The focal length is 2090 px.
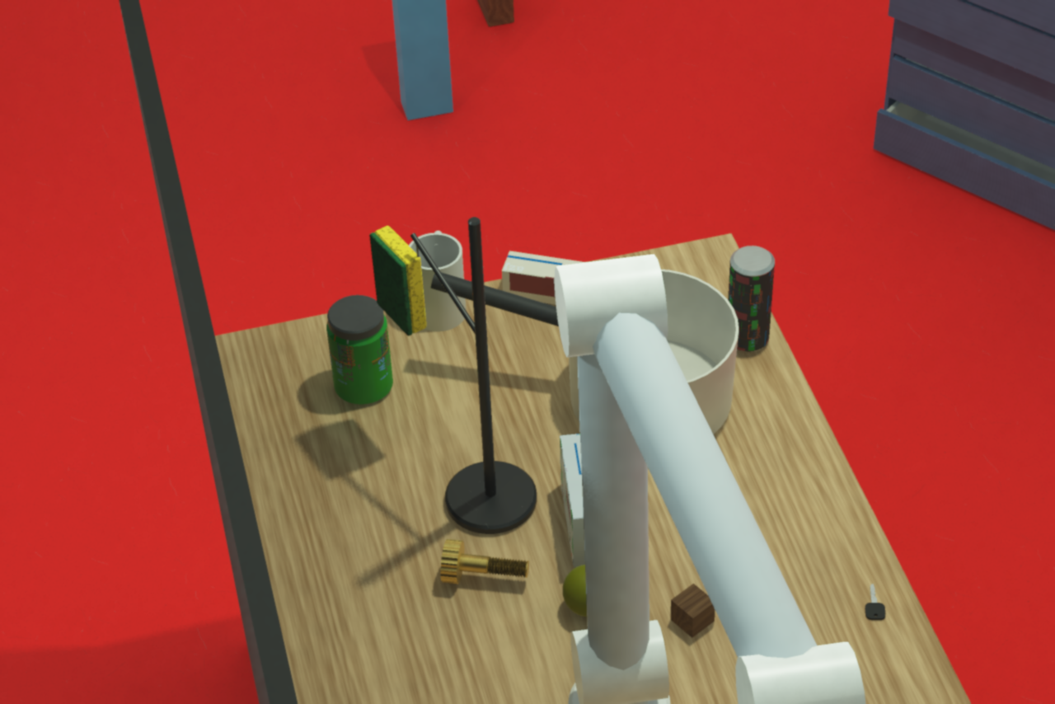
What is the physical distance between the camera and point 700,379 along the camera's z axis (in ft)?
7.79

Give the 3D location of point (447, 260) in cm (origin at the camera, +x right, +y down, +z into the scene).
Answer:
(-9.9, -11.4, 260.3)

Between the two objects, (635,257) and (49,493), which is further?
(49,493)

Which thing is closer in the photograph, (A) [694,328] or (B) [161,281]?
(A) [694,328]

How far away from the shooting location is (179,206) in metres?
1.94

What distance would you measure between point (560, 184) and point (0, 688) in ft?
4.50

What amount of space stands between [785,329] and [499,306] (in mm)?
1130

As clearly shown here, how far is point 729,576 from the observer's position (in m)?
1.68

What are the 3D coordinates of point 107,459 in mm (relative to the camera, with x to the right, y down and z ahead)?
(-668, 171, 3321)

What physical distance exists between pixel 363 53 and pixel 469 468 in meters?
1.82

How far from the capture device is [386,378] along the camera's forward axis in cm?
250.2

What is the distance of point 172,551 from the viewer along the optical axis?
318.1cm

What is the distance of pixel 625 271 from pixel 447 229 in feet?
6.27

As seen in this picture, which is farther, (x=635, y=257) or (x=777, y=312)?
(x=777, y=312)

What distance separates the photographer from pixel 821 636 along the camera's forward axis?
2.25m

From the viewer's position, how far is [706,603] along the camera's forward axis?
224.2 centimetres

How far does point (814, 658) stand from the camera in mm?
1644
